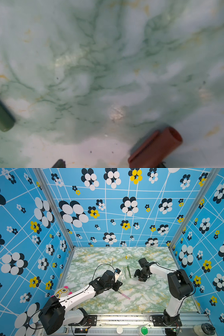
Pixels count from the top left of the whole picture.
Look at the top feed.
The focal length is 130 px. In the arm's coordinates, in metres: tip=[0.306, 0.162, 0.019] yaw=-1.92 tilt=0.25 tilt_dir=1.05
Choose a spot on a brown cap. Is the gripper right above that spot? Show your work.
Brown cap: pixel (155, 152)
Where the gripper would land: (109, 155)
Gap right in the image ~ 0.030 m
Gap up in the image ~ 0.019 m
Image right, in the arm's axes = (cos(yaw), sin(yaw)) = (cos(-1.92), sin(-1.92)) = (-0.342, -0.940)
Image up, in the arm's axes = (-sin(yaw), cos(yaw)) = (0.940, -0.342)
Move = gap right * image right + gap up * image up = 0.030 * (-0.342, -0.940) + 0.019 * (0.940, -0.342) = (0.008, -0.035) m
Target = tip + move = (0.306, 0.162) + (0.008, -0.035) = (0.314, 0.127) m
Distance to move = sqrt(0.008**2 + (-0.035)**2) = 0.036 m
Lined up (within 0.02 m)? 0.036 >= 0.02, so no
